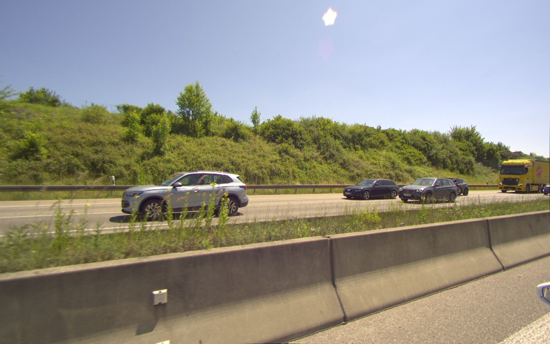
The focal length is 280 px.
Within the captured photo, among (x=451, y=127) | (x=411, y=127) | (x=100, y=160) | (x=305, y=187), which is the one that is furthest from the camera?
(x=451, y=127)

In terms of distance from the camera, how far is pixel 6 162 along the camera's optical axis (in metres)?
18.5

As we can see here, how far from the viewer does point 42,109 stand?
26.4m

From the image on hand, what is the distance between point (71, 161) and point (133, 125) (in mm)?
6150

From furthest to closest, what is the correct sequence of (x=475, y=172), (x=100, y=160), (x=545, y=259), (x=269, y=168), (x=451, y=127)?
1. (x=451, y=127)
2. (x=475, y=172)
3. (x=269, y=168)
4. (x=100, y=160)
5. (x=545, y=259)

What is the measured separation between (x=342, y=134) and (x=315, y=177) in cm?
1382

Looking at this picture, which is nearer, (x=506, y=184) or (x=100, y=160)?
(x=100, y=160)

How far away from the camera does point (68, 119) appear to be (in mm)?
26013

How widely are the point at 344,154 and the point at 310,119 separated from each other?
7754 millimetres

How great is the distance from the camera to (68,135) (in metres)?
22.3

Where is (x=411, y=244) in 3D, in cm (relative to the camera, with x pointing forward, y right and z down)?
(381, 182, 91)

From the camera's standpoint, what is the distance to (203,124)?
3170cm

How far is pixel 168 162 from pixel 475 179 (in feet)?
160

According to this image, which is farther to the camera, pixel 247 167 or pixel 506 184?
pixel 506 184

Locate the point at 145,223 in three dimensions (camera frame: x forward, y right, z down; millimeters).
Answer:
(8865, -4139, 1489)

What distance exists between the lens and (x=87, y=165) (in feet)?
67.6

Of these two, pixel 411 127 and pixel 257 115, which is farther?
pixel 411 127

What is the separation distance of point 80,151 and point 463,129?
64.1 metres

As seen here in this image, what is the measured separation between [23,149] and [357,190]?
22861mm

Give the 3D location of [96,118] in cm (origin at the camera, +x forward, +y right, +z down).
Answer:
(2647, -1696, -499)

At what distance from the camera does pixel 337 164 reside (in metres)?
34.1

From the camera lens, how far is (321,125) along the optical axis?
1558 inches

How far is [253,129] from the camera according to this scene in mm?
36751
